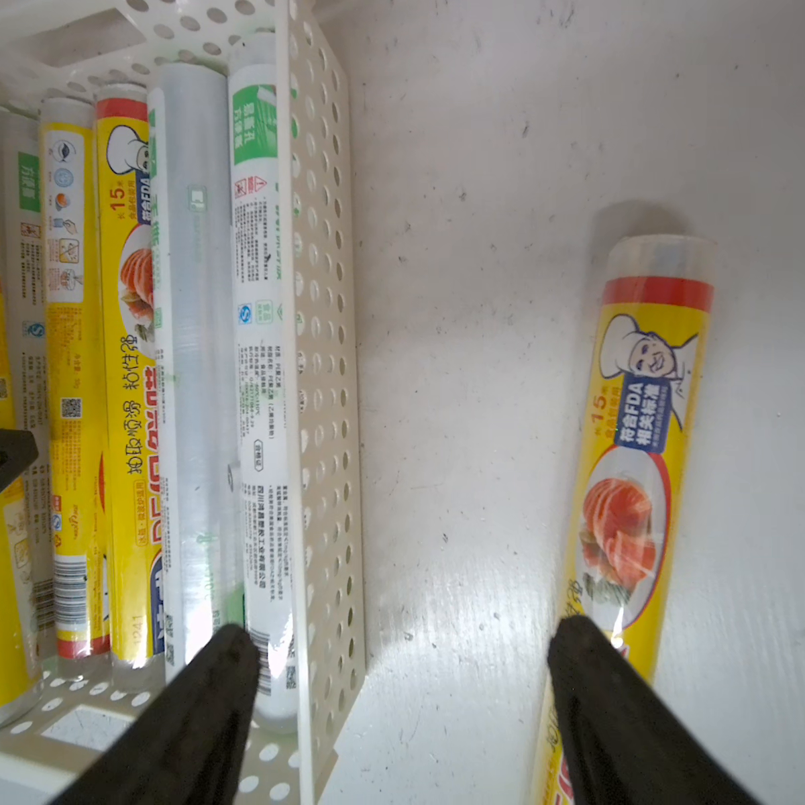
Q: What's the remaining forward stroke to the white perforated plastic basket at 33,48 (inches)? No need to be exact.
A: 8
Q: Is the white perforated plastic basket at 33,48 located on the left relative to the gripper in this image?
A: Yes
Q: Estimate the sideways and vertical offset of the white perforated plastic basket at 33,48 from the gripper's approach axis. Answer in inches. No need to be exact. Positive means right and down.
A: -7, -5
